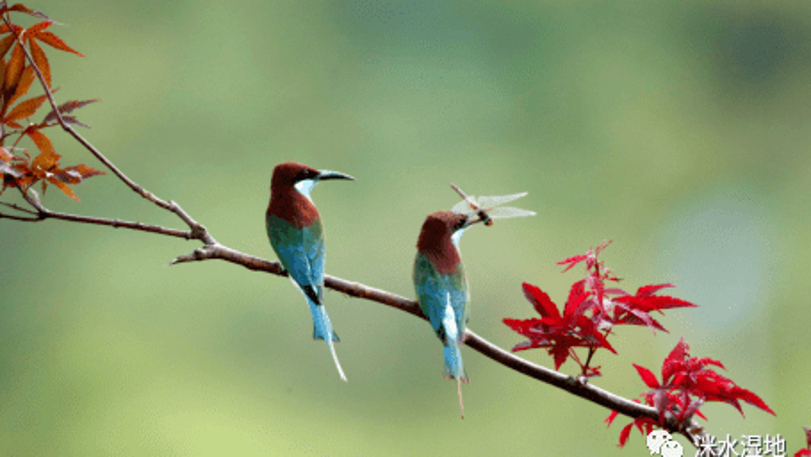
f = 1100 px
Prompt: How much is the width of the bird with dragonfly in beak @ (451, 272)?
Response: It's about 5.3 centimeters across.

